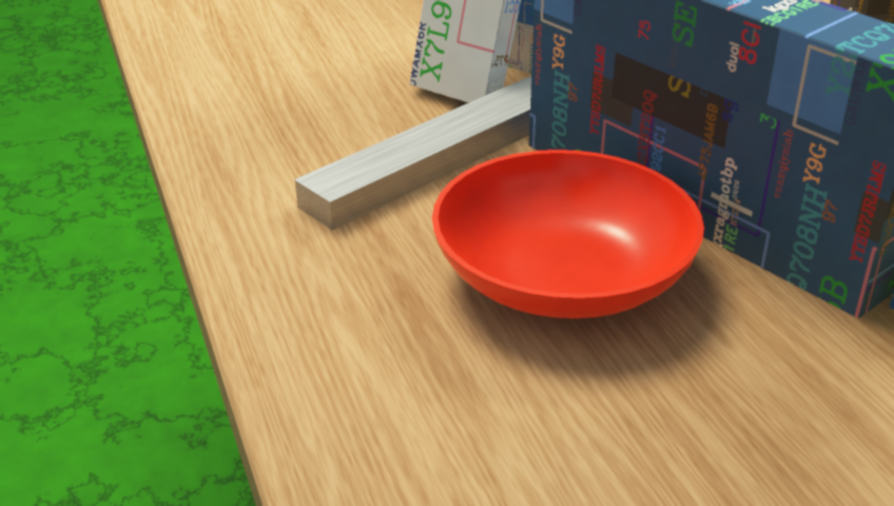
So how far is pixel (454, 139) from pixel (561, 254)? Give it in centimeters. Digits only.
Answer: 11.2
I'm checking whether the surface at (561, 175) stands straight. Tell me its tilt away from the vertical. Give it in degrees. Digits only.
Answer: 29
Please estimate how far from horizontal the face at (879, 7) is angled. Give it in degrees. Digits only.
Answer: 90
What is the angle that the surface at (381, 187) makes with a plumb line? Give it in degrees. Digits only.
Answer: 0
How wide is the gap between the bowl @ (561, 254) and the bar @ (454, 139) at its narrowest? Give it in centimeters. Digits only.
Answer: 4.9
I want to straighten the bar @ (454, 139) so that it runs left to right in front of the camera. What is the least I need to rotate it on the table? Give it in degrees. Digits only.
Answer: 43
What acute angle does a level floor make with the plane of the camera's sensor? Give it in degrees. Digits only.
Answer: 55
